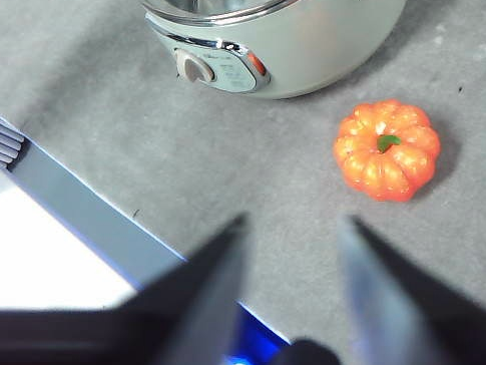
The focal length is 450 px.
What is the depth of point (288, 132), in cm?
43.3
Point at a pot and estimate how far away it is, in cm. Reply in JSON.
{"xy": [267, 9], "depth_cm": 32.3}
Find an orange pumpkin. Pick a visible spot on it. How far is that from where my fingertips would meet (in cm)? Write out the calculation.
Where the fingertips would meet: pixel (296, 223), depth ≈ 13.4 cm
Orange pumpkin: pixel (387, 144), depth ≈ 34.6 cm
Forward = object depth - fingertip depth = 34.6 - 13.4 = 21.2 cm
Right of the fingertips ≈ 7.0 cm
Down from the fingertips ≈ -1.9 cm
Distance = √(forward² + right² + down²) = √(21.2² + 7.0² + (-1.9)²) = 22.4 cm
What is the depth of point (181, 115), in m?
0.481
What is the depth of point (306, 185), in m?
0.405
